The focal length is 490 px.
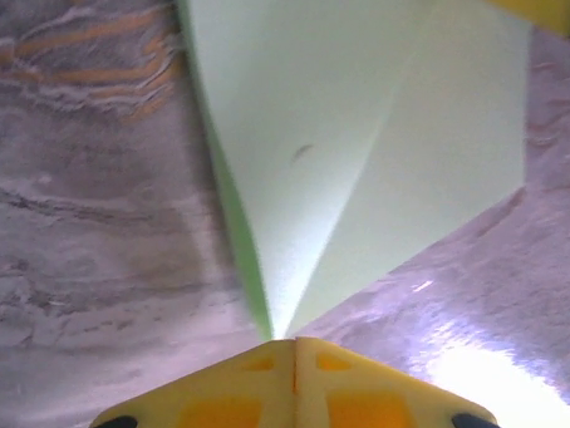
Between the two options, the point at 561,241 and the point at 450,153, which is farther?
the point at 561,241

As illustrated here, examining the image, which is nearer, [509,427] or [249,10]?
[249,10]

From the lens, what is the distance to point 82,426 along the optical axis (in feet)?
0.321

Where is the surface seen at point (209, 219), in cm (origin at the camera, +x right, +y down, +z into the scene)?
(-1.5, 0.1, 9.6)

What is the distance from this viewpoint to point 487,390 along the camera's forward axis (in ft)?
0.644

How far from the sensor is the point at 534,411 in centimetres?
23.3

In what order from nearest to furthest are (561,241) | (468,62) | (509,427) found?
(468,62) < (561,241) < (509,427)

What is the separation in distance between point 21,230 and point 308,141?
55 millimetres

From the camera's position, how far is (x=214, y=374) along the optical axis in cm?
7.6

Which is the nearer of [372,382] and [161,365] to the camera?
[372,382]

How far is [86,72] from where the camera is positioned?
0.074m

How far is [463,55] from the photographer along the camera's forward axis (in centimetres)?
11.9

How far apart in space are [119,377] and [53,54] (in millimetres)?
62

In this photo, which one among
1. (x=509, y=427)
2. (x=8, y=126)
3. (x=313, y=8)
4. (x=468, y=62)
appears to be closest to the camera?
(x=8, y=126)

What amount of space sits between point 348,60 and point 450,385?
128mm

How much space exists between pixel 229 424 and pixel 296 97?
0.060 meters

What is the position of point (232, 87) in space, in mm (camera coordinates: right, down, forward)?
(-9, -23, 88)

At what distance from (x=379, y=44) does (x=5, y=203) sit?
7.7 centimetres

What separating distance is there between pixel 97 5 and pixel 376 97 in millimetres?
61

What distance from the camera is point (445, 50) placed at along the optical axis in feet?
0.376

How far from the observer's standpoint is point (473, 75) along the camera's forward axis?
12.4 cm

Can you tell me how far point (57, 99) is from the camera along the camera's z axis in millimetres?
73

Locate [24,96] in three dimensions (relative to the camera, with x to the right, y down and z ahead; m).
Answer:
(-0.038, -0.017, 0.071)
